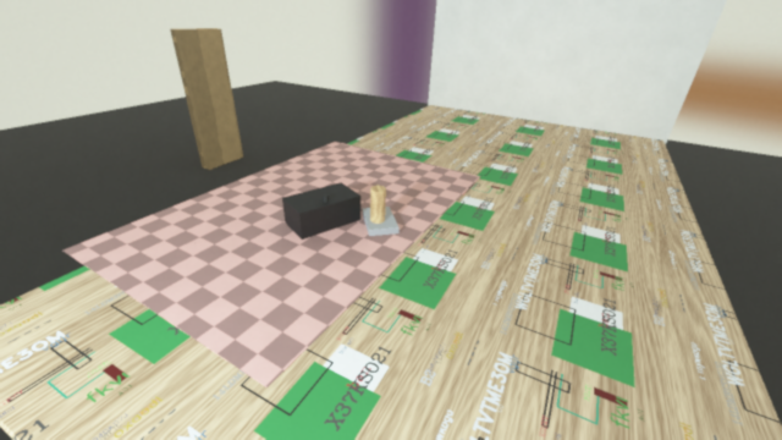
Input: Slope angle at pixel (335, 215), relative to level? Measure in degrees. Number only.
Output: 90
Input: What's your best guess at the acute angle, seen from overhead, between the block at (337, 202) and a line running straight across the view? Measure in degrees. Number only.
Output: 38
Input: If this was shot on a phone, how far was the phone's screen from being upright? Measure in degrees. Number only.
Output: 30
